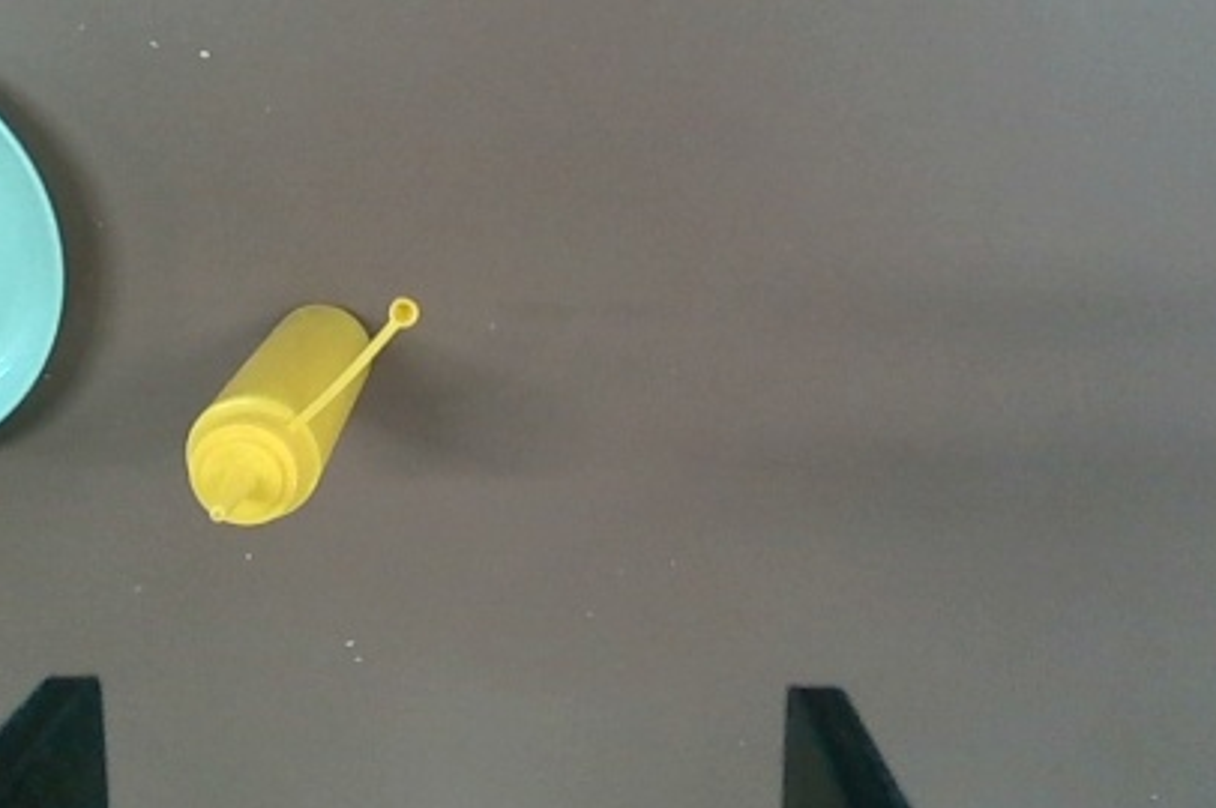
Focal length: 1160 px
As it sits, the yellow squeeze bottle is 16 cm tall.
